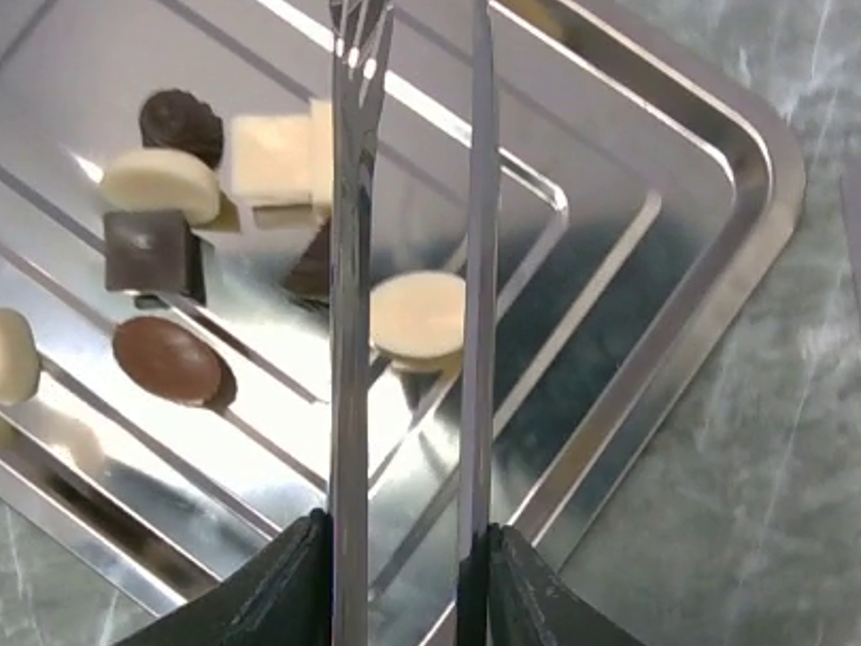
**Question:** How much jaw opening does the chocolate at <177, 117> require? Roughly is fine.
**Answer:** 0.03m.

